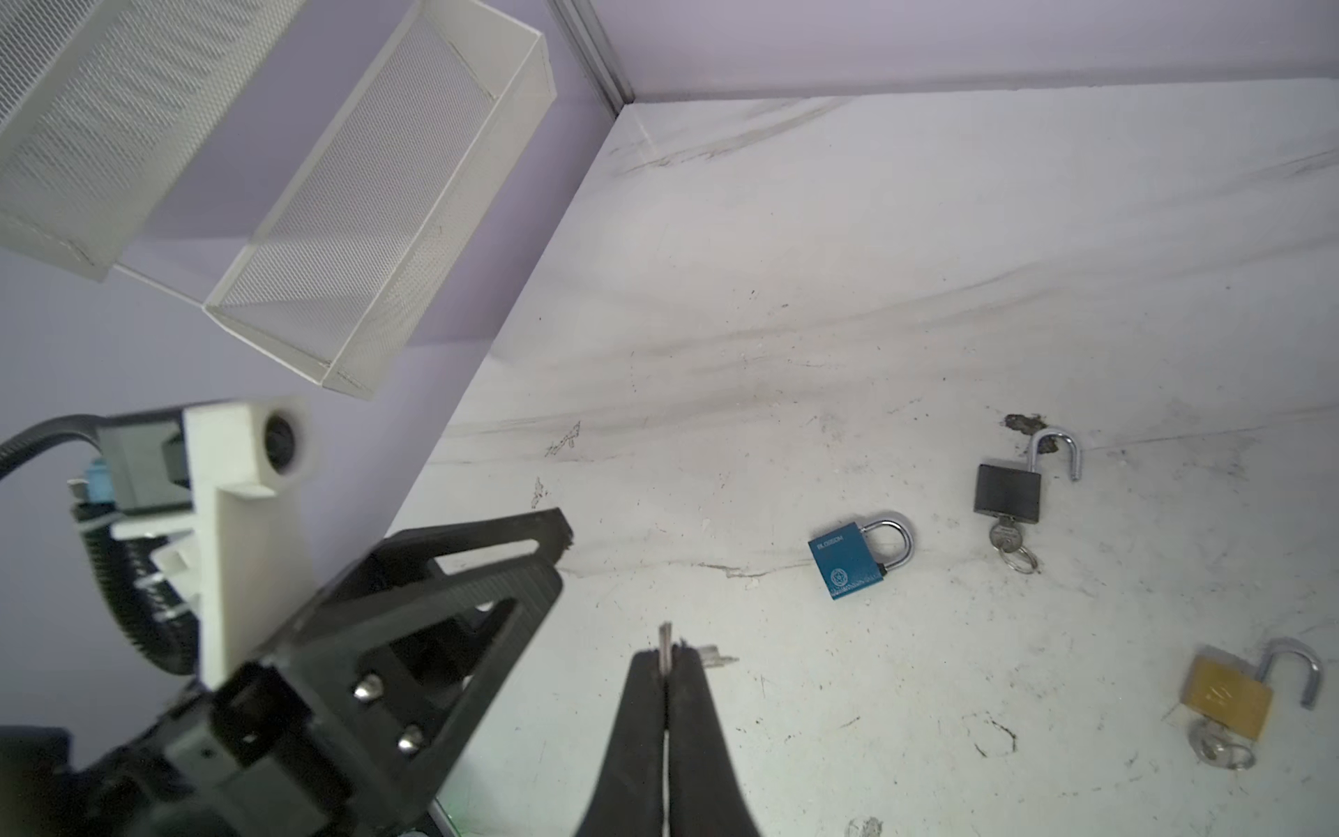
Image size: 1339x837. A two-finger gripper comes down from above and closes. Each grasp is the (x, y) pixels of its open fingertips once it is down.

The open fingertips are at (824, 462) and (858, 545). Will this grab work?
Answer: No

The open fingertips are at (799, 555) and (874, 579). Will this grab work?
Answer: No

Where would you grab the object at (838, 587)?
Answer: [[842, 511], [888, 601]]

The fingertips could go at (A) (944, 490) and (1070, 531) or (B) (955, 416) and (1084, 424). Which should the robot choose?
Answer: A

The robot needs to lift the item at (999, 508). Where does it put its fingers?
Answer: [[943, 476], [1076, 501]]

